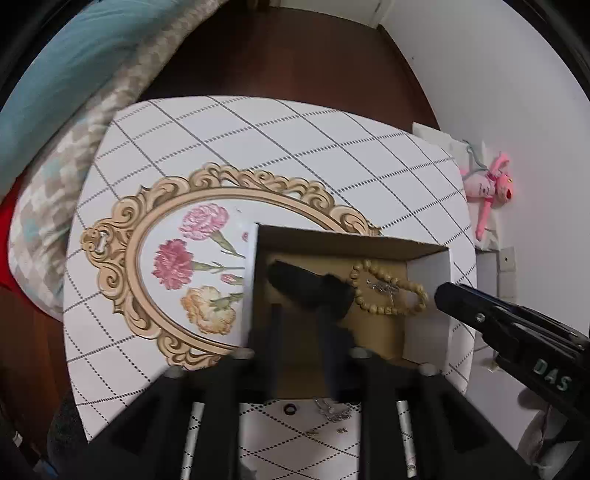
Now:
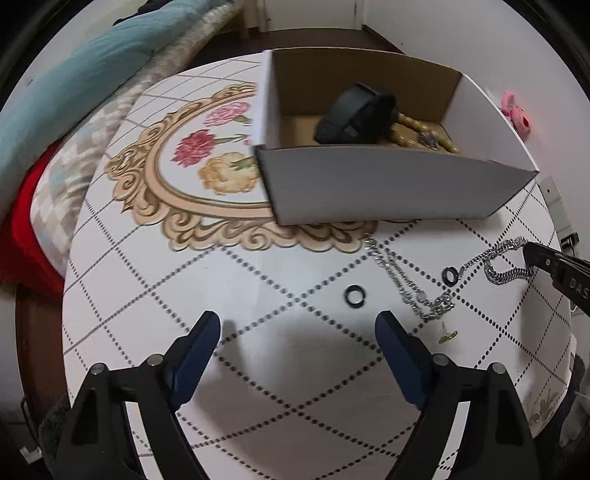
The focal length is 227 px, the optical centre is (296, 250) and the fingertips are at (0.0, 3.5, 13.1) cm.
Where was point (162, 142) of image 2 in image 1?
[139, 236]
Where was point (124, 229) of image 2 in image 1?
[120, 332]
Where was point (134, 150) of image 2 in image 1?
[110, 233]
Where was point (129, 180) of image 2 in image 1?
[113, 276]
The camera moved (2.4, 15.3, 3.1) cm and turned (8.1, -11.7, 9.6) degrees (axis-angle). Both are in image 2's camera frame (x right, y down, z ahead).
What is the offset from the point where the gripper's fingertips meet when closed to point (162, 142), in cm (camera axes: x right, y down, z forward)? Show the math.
In image 1: (139, 236)
Lens distortion: too large to triangulate
Depth ~ 18.6 cm
Right of the camera ~ -14.0 cm
Down from the camera ~ -11.3 cm
From the fingertips = (right, down, depth) - fingertips = (-14.0, -11.3, 18.6) - (0.0, 3.5, 13.1) = (-14.0, -14.8, 5.5) cm
Between the fingers? no
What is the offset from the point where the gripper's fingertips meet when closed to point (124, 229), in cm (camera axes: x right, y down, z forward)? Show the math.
In image 1: (120, 332)
Lens distortion: too large to triangulate
Depth ~ 15.3 cm
Right of the camera ~ -14.9 cm
Down from the camera ~ -1.8 cm
From the fingertips = (right, down, depth) - fingertips = (-14.9, -1.8, 15.3) - (0.0, 3.5, 13.1) = (-14.9, -5.3, 2.2) cm
Between the fingers? no
